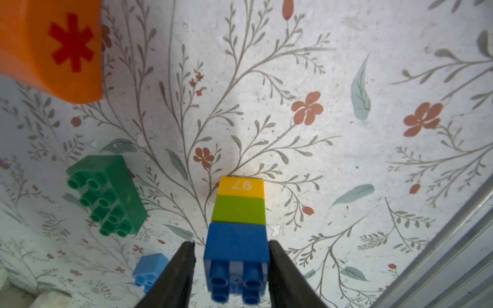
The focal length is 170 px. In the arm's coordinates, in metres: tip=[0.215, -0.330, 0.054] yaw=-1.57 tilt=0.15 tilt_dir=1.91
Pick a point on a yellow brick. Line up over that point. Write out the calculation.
Yellow brick: pixel (233, 186)
Going straight down, the gripper lands at: (234, 250)
Error right in the image ~ -0.005 m
Error up in the image ~ 0.017 m
Image right, in the arm's axes = (cos(yaw), sin(yaw)) = (cos(-1.57), sin(-1.57)) = (0.001, -1.000)
Image up, in the arm's axes = (-sin(yaw), cos(yaw)) = (1.000, 0.001)
Move = error right * image right + error up * image up = -0.005 * (0.001, -1.000) + 0.017 * (1.000, 0.001) = (0.017, 0.005) m
Target = tip + move = (0.215, -0.330) + (0.017, 0.005) = (0.232, -0.325) m
Distance to move = sqrt(0.017**2 + 0.005**2) = 0.018 m
Lined up before moving (within 0.02 m)? 0.018 < 0.02, so yes
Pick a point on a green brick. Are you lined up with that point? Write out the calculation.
Green brick: pixel (100, 179)
Going straight down, the gripper lands at: (234, 250)
Error right in the image ~ -0.093 m
Error up in the image ~ 0.021 m
Image right, in the arm's axes = (cos(yaw), sin(yaw)) = (cos(-1.57), sin(-1.57)) = (0.001, -1.000)
Image up, in the arm's axes = (-sin(yaw), cos(yaw)) = (1.000, 0.001)
Move = error right * image right + error up * image up = -0.093 * (0.001, -1.000) + 0.021 * (1.000, 0.001) = (0.021, 0.093) m
Target = tip + move = (0.215, -0.330) + (0.021, 0.093) = (0.236, -0.237) m
Distance to move = sqrt(0.021**2 + 0.093**2) = 0.095 m
Lined up (within 0.02 m)? 0.095 >= 0.02, so no
